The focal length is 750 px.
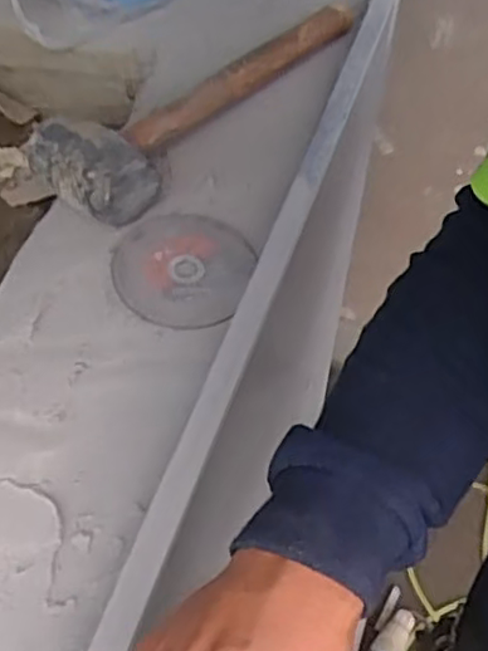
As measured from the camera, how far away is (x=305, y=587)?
11.01 inches

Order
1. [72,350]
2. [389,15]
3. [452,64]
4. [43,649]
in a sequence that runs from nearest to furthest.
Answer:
1. [43,649]
2. [72,350]
3. [389,15]
4. [452,64]

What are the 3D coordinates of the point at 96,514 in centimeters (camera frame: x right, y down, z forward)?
(-8.7, 11.1, 43.7)

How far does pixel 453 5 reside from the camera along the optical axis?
3.206ft

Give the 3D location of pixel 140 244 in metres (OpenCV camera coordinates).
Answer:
(-0.077, -0.060, 0.557)

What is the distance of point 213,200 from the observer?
593 millimetres

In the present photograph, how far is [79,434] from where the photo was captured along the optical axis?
46.9cm

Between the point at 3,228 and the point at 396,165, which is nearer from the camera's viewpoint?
the point at 3,228

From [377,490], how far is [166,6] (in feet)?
2.01

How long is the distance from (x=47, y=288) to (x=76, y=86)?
1.089 feet

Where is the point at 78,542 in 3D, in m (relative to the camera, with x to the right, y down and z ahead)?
(-0.095, 0.124, 0.426)

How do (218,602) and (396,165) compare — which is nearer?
(218,602)

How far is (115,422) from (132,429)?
1.3 cm

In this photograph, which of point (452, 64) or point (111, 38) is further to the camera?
point (452, 64)

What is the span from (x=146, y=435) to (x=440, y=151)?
30.94 inches

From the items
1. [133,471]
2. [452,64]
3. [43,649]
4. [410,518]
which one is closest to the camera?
[410,518]

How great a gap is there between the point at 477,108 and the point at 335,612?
3.004 ft

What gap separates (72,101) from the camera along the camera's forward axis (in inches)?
31.57

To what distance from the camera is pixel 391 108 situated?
1.06 meters

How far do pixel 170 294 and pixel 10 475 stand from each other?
165mm

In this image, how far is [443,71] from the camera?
101.1 centimetres

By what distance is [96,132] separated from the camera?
0.55m

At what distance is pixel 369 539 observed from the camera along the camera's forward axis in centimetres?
29.0
